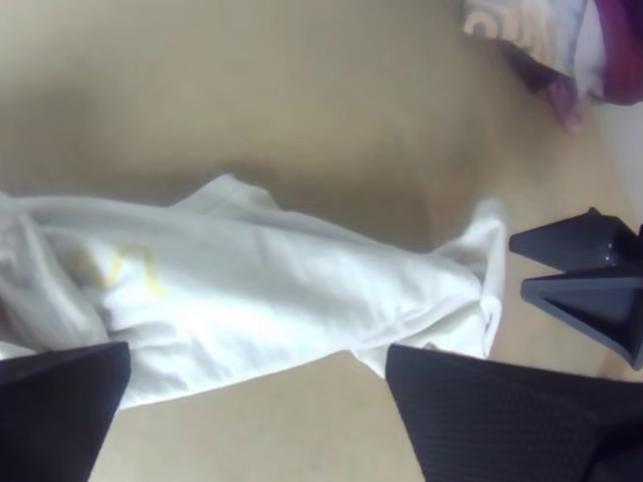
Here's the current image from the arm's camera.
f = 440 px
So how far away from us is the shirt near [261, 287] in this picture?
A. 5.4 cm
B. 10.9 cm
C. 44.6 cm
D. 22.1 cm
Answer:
D
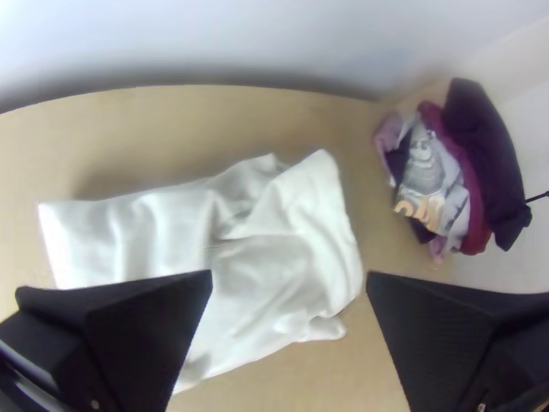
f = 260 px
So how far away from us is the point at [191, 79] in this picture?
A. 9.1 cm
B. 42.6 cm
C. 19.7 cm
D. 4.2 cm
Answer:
B
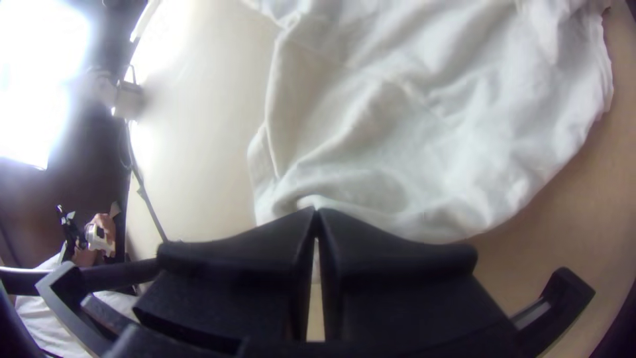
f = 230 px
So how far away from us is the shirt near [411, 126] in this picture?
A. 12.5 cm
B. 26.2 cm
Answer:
A
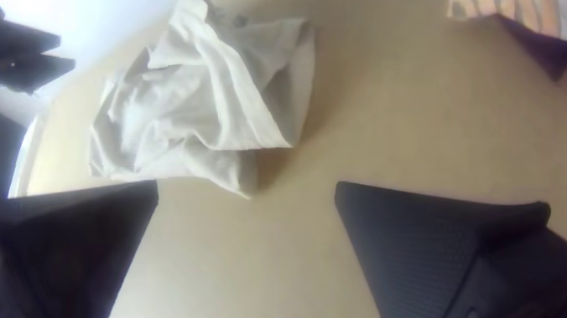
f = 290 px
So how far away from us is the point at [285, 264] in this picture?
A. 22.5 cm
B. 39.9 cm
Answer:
A
